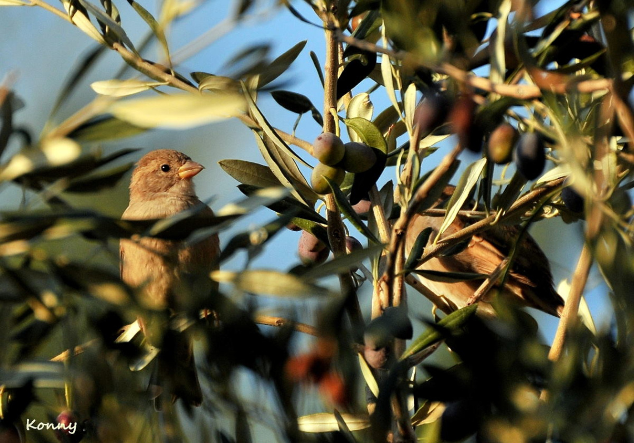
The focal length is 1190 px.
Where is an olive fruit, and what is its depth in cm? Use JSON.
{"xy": [466, 123], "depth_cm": 52.0}
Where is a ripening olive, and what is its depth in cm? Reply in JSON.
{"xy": [530, 155], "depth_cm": 54.5}
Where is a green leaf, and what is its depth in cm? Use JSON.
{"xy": [178, 110], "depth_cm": 43.4}
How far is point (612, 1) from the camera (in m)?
0.532
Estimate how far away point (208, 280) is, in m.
0.492
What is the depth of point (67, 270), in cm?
48.0
